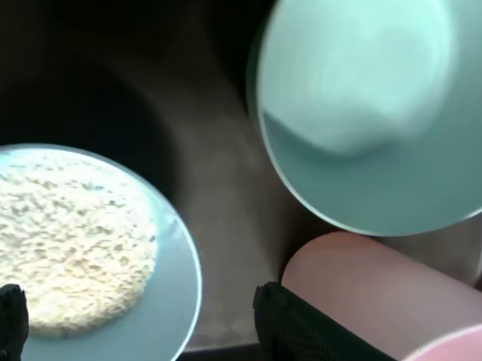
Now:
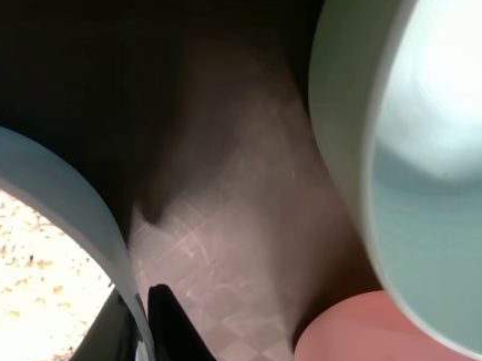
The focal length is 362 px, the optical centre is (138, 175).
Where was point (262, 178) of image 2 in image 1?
[227, 169]
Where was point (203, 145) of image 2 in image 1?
[189, 152]
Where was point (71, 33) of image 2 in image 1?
[111, 98]
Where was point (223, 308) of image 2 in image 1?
[218, 263]
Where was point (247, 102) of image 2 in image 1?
[210, 125]
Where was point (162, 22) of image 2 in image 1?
[159, 88]
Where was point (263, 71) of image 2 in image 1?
[216, 107]
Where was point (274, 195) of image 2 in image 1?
[236, 179]
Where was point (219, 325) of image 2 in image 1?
[218, 277]
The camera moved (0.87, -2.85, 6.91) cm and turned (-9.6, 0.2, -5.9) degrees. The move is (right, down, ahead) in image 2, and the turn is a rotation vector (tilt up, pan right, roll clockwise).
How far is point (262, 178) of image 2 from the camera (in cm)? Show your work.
Match in image 1: (227, 169)
Lens distortion: small
Corrected for the turn = (227, 169) rotated by (9.6, -0.2, 5.9) degrees = (230, 117)
Shift in y = 117 - 178 = -61 px
Pixels from centre = 117 - 175 = -58 px
Depth = (focal length · move down - pixels from centre · move ahead) / shift = (362 · (-2.85) - (-58) · 6.91) / (-61) = (-1031.7 - (-400.78)) / (-61) = -630.92 / (-61) = 10.3 cm
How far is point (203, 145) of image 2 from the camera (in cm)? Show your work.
Match in image 1: (189, 152)
Lens distortion: small
Corrected for the turn = (189, 152) rotated by (9.6, -0.2, 5.9) degrees = (194, 96)
Shift in y = 96 - 145 = -49 px
Pixels from centre = 96 - 175 = -79 px
Depth = (focal length · move down - pixels from centre · move ahead) / shift = (362 · (-2.85) - (-79) · 6.91) / (-49) = (-1031.7 - (-545.89)) / (-49) = -485.81 / (-49) = 9.9 cm
